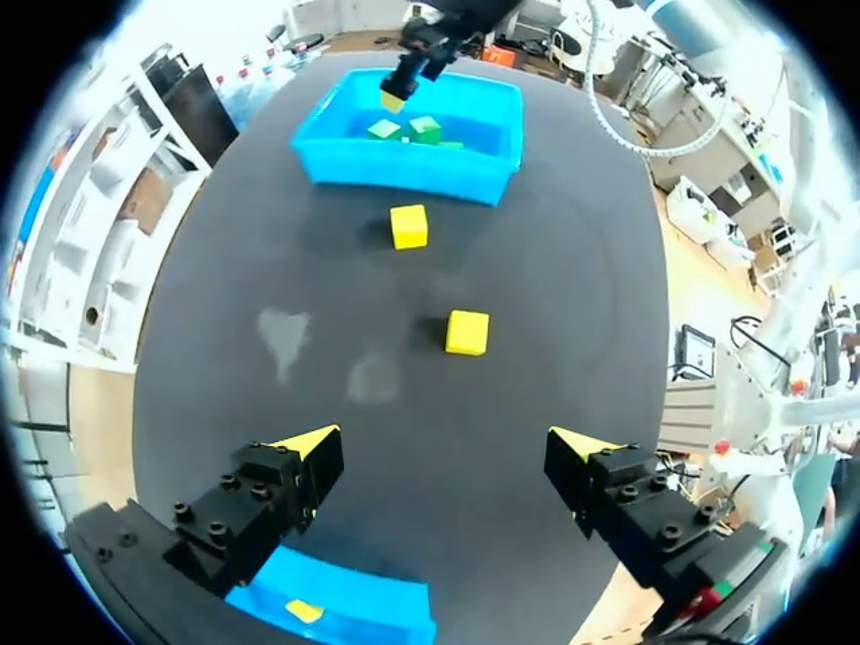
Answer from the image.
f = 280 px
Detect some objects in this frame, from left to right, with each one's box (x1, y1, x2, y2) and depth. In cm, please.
- blue plastic bin: [292, 69, 524, 206], 21.4 cm
- green cube: [367, 120, 402, 141], 26.1 cm
- green cube: [410, 116, 442, 145], 26.4 cm

